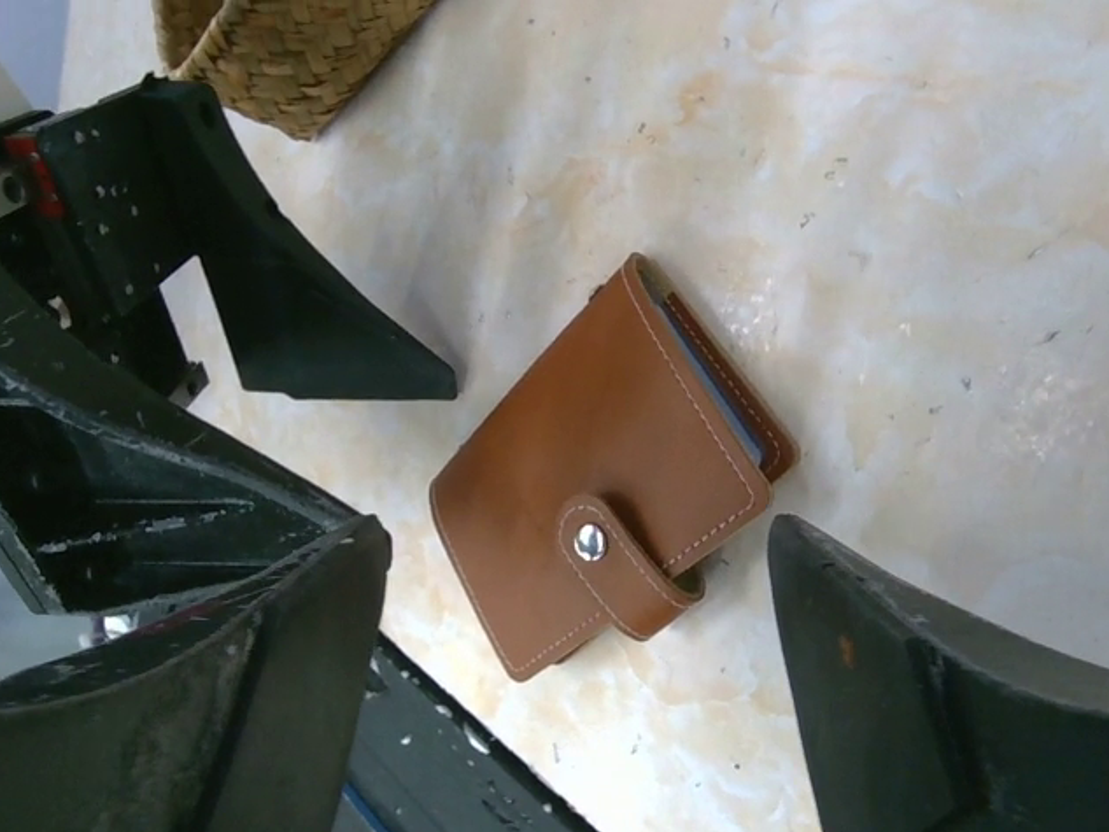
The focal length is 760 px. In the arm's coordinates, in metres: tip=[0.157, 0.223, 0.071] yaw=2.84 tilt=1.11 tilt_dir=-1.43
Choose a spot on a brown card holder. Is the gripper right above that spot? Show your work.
Brown card holder: pixel (631, 451)
Going straight down, the gripper lands at: (699, 521)
Gap right in the image: about -0.020 m
Gap up in the image: about 0.018 m
Image right, in the arm's axes = (cos(yaw), sin(yaw)) = (cos(2.84), sin(2.84)) = (-0.955, 0.297)
Image up, in the arm's axes = (-sin(yaw), cos(yaw)) = (-0.297, -0.955)
Move = gap right * image right + gap up * image up = -0.020 * (-0.955, 0.297) + 0.018 * (-0.297, -0.955) = (0.014, -0.023) m
Goal = tip + move = (0.157, 0.223) + (0.014, -0.023) = (0.171, 0.200) m
Distance to move = sqrt(0.014^2 + (-0.023)^2) = 0.027 m
Lined up (within 0.02 m)? 0.027 >= 0.02, so no
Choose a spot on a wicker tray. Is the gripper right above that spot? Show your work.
Wicker tray: pixel (284, 53)
Going straight down, the gripper lands at: (699, 521)
Gap right in the image: about -0.155 m
Gap up in the image: about 0.163 m
Image right, in the arm's axes = (cos(yaw), sin(yaw)) = (cos(2.84), sin(2.84)) = (-0.955, 0.297)
Image up, in the arm's axes = (-sin(yaw), cos(yaw)) = (-0.297, -0.955)
Move = gap right * image right + gap up * image up = -0.155 * (-0.955, 0.297) + 0.163 * (-0.297, -0.955) = (0.100, -0.202) m
Goal = tip + move = (0.157, 0.223) + (0.100, -0.202) = (0.257, 0.021) m
Distance to move = sqrt(0.100^2 + (-0.202)^2) = 0.225 m
Lined up (within 0.02 m)? 0.225 >= 0.02, so no
